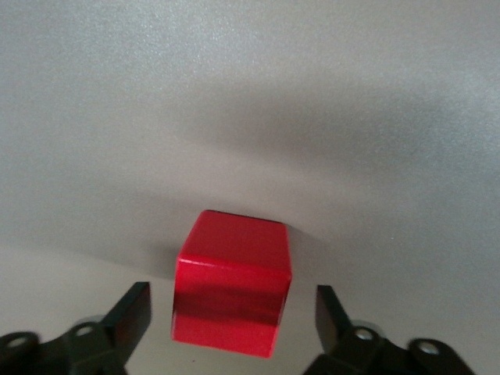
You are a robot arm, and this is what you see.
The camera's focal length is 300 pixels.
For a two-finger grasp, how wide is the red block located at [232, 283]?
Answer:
Approximately 4.8 centimeters.
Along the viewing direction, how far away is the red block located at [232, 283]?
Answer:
Somewhere near 12.7 centimeters.
